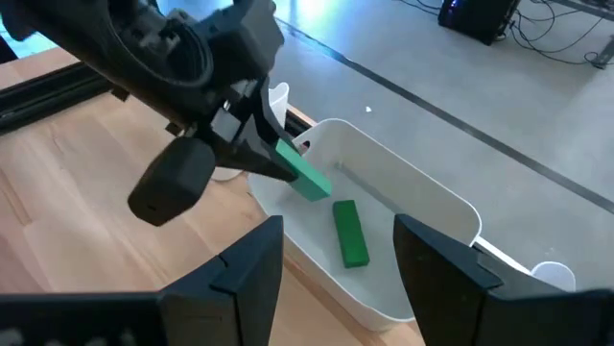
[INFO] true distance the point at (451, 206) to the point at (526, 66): 2.6 m.
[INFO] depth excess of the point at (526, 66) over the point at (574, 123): 0.4 m.
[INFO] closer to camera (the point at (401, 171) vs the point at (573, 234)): The point at (401, 171).
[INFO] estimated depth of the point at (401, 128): 1.8 m.
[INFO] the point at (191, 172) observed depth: 0.2 m.
